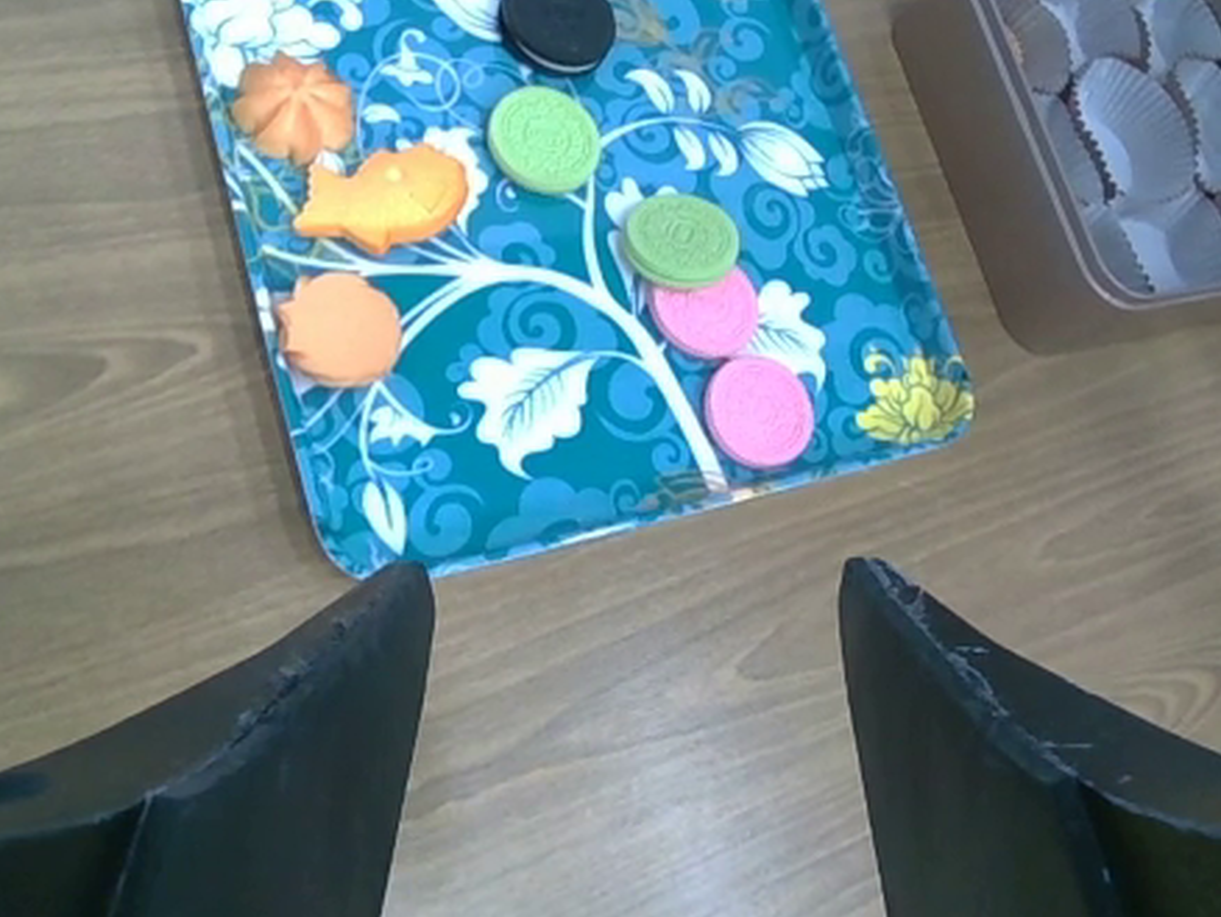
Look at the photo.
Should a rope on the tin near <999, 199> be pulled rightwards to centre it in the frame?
no
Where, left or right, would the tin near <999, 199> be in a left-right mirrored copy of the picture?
left
